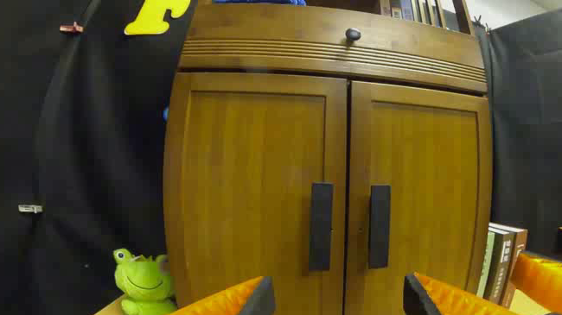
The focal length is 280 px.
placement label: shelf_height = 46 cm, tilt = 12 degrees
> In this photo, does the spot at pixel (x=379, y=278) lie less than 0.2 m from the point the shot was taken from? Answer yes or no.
no
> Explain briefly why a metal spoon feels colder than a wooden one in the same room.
Metal conducts heat away from your hand faster than wood does.
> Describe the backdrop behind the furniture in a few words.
Dark, black fabric-like curtains
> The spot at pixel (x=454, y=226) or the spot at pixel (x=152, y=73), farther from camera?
the spot at pixel (x=152, y=73)
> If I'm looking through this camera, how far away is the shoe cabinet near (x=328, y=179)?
0.414 m
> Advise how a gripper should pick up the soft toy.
Squeeze gently around its body.
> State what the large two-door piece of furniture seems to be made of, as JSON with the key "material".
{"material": "wood"}
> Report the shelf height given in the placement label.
46 cm
